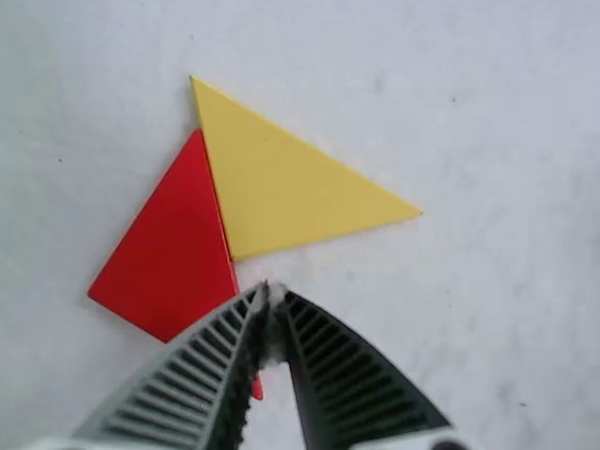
Q1. The red triangle at pixel (169, 247) closer than 8 centimeters to the lens?
(A) No (B) Yes
A1. (A) No

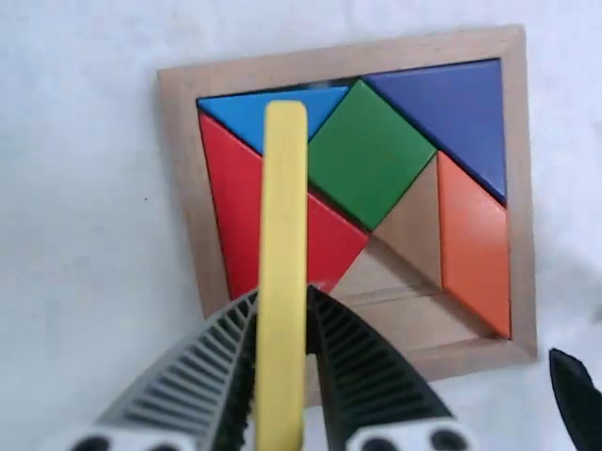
Q2. The orange parallelogram at pixel (472, 246) closer than 40 centimeters to the lens?
(A) No (B) Yes
A2. (B) Yes

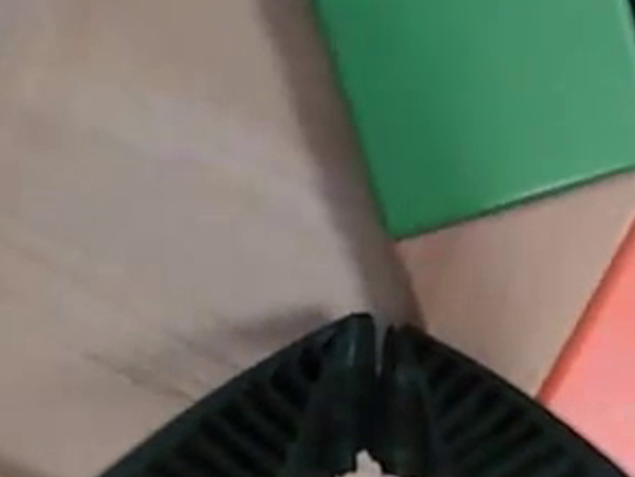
Q3. Point (213, 376) closer than 17 centimeters to the lens?
(A) No (B) Yes
A3. (B) Yes

